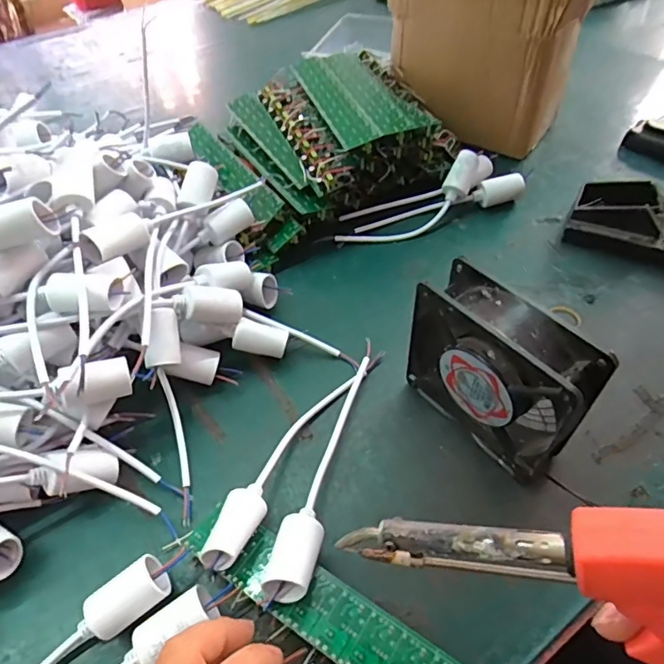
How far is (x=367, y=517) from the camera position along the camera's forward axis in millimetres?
352

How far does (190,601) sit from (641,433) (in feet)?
1.099

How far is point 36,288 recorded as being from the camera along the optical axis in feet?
1.148

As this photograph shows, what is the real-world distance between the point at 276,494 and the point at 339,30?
2.445ft

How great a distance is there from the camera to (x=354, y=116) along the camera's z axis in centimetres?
51.3

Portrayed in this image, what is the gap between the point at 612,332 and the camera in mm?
439

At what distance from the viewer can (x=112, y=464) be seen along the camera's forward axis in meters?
0.358

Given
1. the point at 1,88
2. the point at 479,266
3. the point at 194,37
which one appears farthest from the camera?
the point at 194,37

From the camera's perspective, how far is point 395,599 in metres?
0.316

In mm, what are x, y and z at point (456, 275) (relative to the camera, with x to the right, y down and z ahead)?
(86, -39, 346)

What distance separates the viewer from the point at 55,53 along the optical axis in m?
0.910

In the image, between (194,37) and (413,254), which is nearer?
(413,254)

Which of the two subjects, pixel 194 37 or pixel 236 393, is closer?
pixel 236 393

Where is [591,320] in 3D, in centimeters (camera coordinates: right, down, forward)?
(23.1, -1.0, 44.7)

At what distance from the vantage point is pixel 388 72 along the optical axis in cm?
62.6

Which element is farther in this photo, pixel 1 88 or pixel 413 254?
pixel 1 88

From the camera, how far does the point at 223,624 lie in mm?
264

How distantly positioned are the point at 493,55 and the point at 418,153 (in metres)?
0.131

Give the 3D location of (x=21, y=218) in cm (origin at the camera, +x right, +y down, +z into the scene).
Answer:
(-20.4, -7.5, 33.1)

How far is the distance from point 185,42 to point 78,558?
948 millimetres

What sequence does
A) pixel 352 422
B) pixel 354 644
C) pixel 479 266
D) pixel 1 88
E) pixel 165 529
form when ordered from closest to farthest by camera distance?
pixel 354 644 → pixel 165 529 → pixel 352 422 → pixel 479 266 → pixel 1 88

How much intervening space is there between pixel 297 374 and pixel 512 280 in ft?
0.745

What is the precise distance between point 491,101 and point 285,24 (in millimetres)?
558
